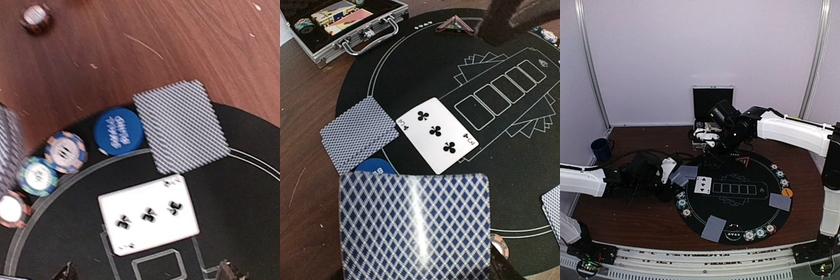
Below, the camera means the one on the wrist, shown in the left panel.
the blue button at x=116, y=130 along-axis offset from the jaw tips	172 mm.
gripper centering move for the blue button at x=116, y=130	Left 31 mm; up 0 mm.
